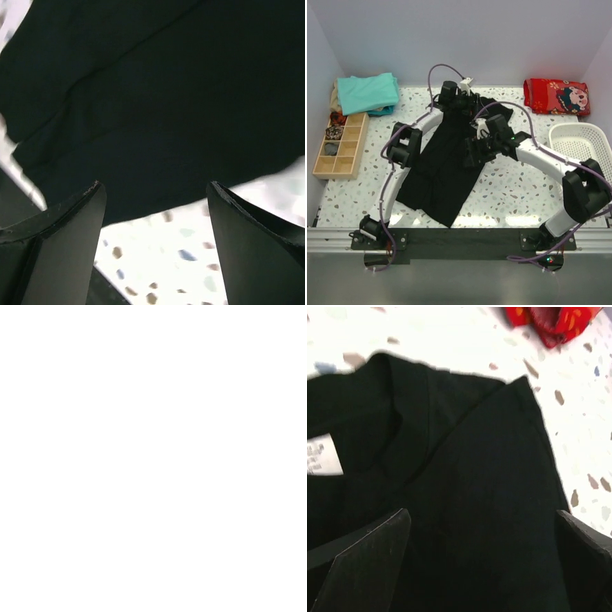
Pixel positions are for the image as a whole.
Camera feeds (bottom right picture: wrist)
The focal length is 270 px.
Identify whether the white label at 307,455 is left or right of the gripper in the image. Should be left.
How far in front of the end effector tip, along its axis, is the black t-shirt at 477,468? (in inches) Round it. Around 2 in to go.
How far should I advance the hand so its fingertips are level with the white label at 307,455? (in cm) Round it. Around 3 cm to go.
